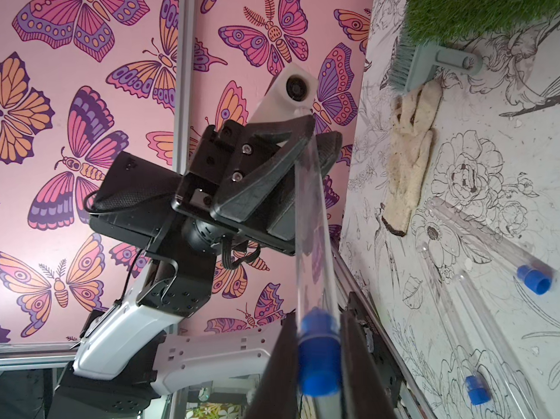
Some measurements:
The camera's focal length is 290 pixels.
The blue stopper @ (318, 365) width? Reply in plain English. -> A gripper closing on the blue stopper @ (318, 365) needs an opening of about 1.1cm.
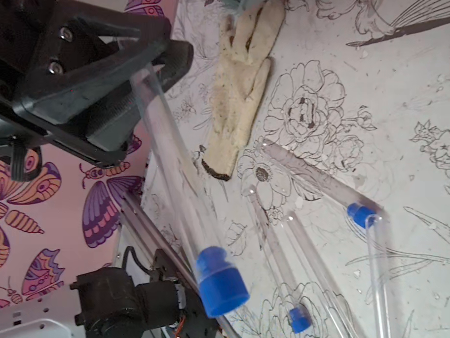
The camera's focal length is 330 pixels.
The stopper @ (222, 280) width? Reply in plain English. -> A gripper closing on the stopper @ (222, 280) needs an opening of about 1.5cm.
